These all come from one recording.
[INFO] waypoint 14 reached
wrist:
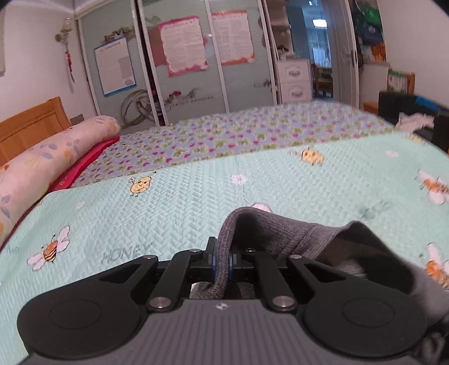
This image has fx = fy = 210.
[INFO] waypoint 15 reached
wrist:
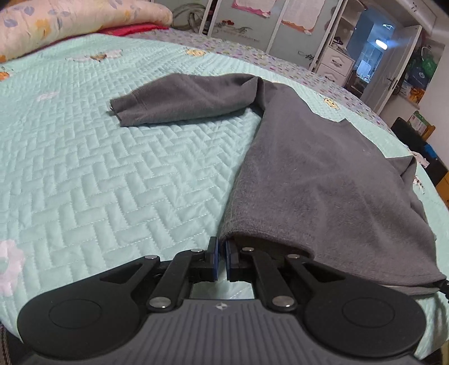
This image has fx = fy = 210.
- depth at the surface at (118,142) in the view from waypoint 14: 1.258m
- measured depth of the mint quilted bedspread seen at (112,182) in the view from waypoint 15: 0.192m
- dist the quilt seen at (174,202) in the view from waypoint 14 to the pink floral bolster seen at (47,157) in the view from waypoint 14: 0.753m
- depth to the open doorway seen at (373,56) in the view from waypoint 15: 3.505m
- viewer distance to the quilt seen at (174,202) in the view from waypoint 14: 0.544m
